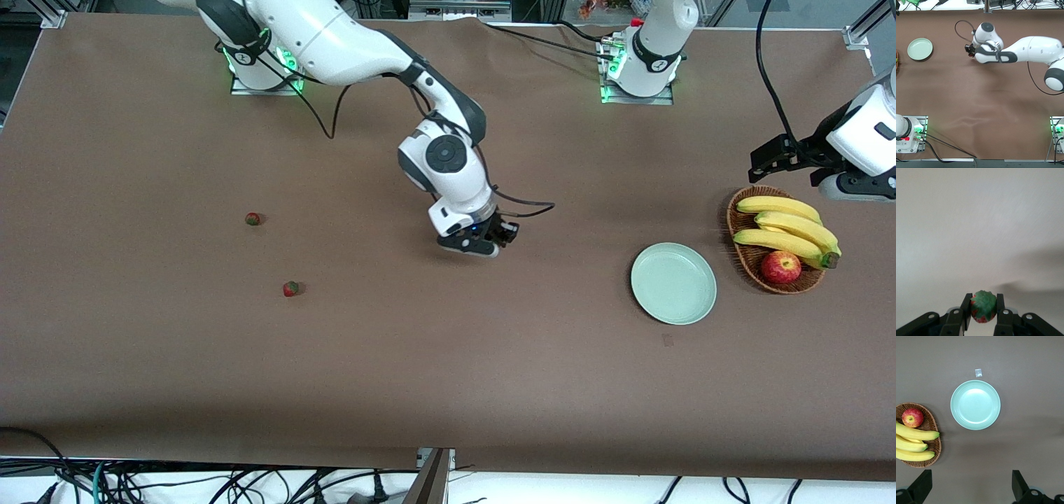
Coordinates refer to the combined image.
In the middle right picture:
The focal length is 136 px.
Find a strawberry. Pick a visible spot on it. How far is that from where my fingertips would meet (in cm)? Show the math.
Where the fingertips would meet: pixel (985, 301), depth ≈ 16.4 cm
Strawberry: pixel (983, 306), depth ≈ 13.0 cm
Ahead = object depth − fingertip depth = 13.0 − 16.4 = -3.4 cm
Right of the fingertips ≈ 0.0 cm
Down from the fingertips ≈ -0.7 cm
Straight-line distance = √(ahead² + right² + down²) = √((-3.4)² + 0.0² + (-0.7)²) = 3.5 cm
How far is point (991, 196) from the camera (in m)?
0.19
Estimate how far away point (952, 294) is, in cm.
23.9
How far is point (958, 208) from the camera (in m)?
0.21
